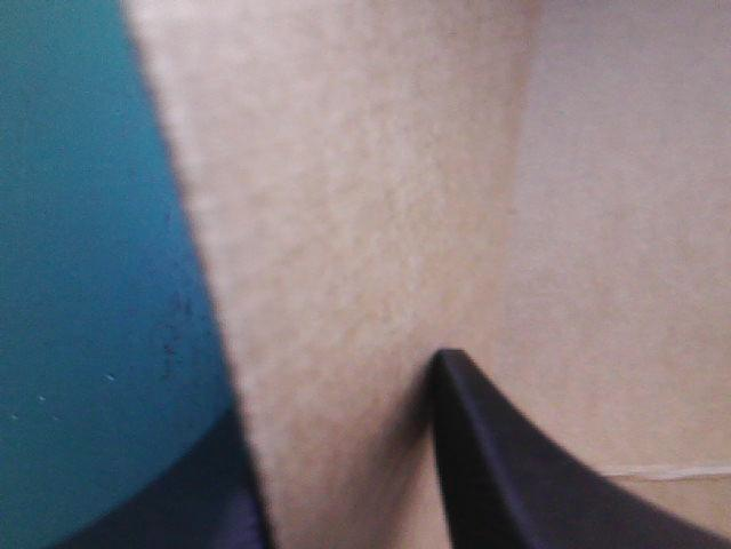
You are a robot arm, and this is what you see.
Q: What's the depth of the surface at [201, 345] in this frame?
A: 0.263 metres
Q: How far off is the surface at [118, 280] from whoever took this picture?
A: 0.261 metres
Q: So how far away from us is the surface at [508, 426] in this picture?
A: 0.086 metres
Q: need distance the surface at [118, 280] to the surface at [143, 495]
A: 0.208 metres
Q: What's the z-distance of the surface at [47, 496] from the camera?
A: 0.248 metres
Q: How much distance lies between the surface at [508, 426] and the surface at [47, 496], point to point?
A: 0.241 metres
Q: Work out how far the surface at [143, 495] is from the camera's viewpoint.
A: 0.071 metres
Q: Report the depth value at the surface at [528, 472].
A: 0.073 metres
